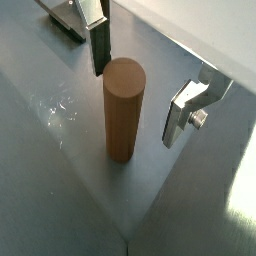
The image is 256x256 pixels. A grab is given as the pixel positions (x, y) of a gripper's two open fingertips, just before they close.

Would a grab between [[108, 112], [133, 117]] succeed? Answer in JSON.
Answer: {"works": false, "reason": "too_narrow"}

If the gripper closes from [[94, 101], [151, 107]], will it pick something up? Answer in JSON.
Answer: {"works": true}

